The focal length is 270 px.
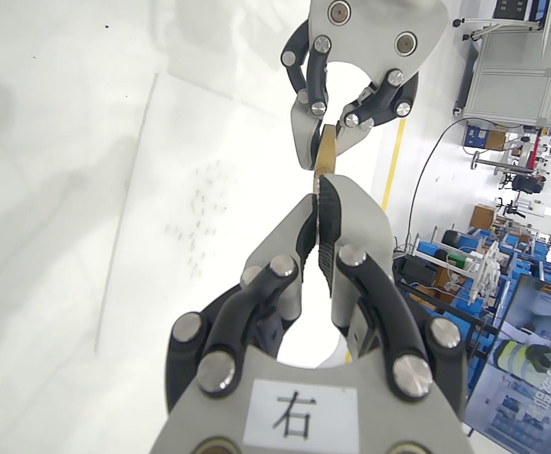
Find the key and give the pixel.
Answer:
(316, 184)

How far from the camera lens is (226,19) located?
0.806 feet

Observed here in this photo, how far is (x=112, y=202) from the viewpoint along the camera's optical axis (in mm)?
257

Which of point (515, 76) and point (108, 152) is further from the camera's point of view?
point (515, 76)

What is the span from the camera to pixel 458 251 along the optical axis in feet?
10.973

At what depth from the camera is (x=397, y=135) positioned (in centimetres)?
203.5

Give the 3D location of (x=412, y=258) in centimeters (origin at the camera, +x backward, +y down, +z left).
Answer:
(-238.3, 29.7, -129.2)

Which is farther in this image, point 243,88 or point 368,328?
point 243,88

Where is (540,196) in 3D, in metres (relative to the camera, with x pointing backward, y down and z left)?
(-5.243, -0.632, -6.175)

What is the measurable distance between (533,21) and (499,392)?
3.104 m

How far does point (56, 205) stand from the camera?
233 millimetres

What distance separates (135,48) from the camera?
0.709 feet

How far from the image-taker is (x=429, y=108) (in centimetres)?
224.6

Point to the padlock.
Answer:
(327, 151)

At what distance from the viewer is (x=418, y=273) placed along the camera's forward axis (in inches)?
90.79

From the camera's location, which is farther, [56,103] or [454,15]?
[454,15]

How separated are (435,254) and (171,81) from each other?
351.0 centimetres

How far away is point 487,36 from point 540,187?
4.819 meters

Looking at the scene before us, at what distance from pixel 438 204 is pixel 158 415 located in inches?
150.79
